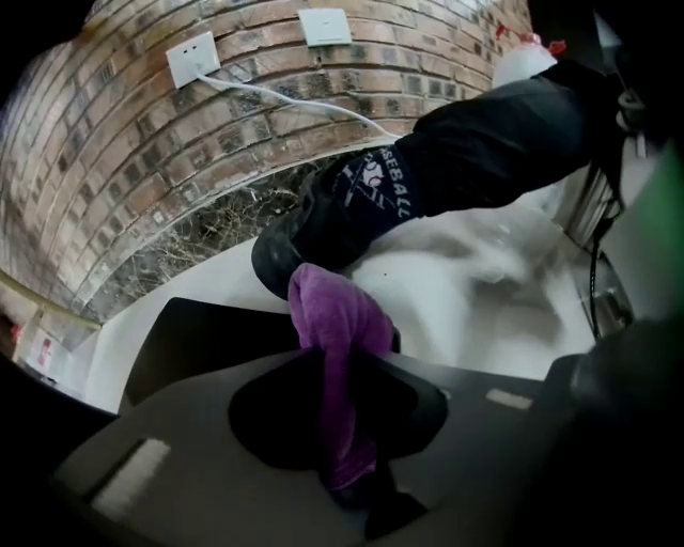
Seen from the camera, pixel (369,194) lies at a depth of 5.2 inches.
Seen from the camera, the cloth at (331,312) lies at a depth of 3.9 inches.
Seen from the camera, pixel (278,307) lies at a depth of 8.3 inches.
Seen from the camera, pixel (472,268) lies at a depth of 7.6 inches.
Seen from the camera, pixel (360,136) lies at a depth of 11.7 inches.
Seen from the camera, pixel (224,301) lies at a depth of 9.3 inches.
